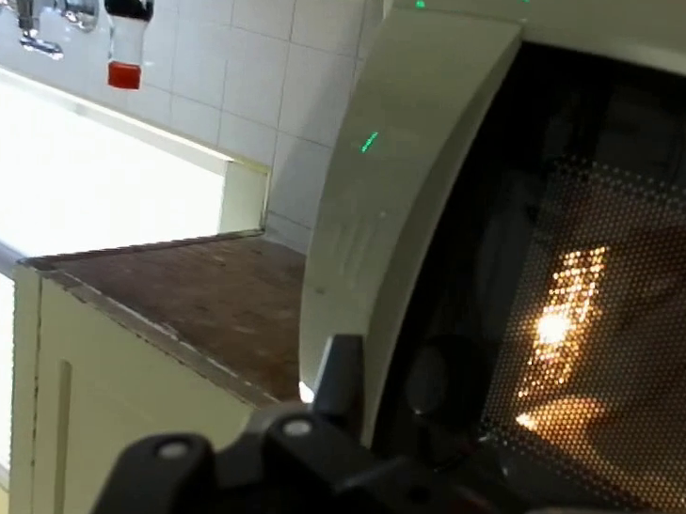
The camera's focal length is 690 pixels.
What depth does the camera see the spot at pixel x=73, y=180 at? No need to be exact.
133 cm
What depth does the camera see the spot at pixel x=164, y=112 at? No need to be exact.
106 cm
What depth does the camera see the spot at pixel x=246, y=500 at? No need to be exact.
11 cm
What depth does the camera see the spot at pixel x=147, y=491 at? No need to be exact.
10 cm
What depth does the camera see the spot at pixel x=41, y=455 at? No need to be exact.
75 cm
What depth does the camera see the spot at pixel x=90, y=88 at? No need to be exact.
117 cm
